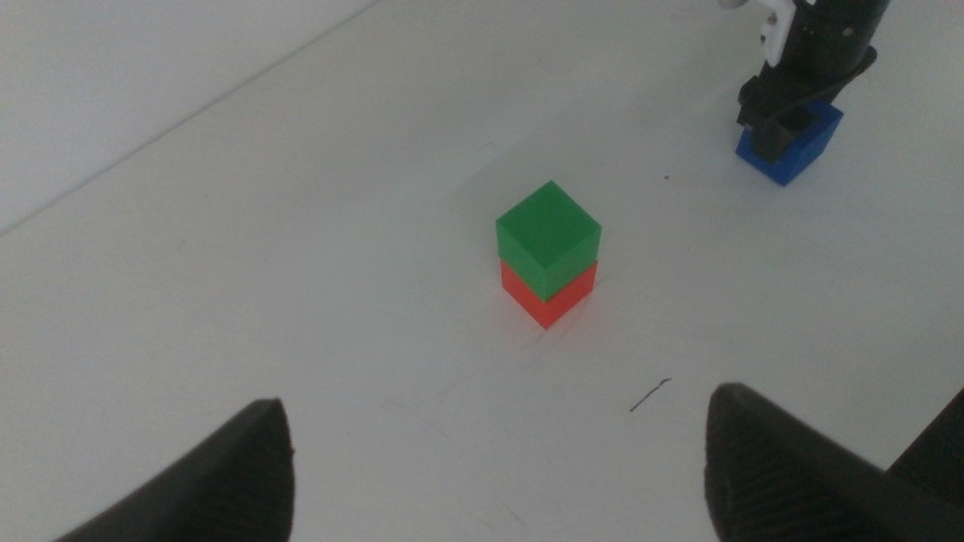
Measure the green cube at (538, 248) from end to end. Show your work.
Physical span ~ 6.2 cm
Edge pixels: (515, 271), (580, 208)
Apparent span = sqrt((580 - 515)**2 + (271 - 208)**2) = 91 px
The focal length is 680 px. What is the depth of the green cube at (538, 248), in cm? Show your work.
Depth = focal length * physical span / apparent span = 680 * 6.2 / 91 = 46.3 cm
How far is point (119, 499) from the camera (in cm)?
48.6
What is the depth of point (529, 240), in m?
0.425
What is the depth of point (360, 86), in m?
0.657
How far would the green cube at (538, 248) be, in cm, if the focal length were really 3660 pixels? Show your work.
Depth = focal length * physical span / apparent span = 3660 * 6.2 / 91 = 249.4 cm
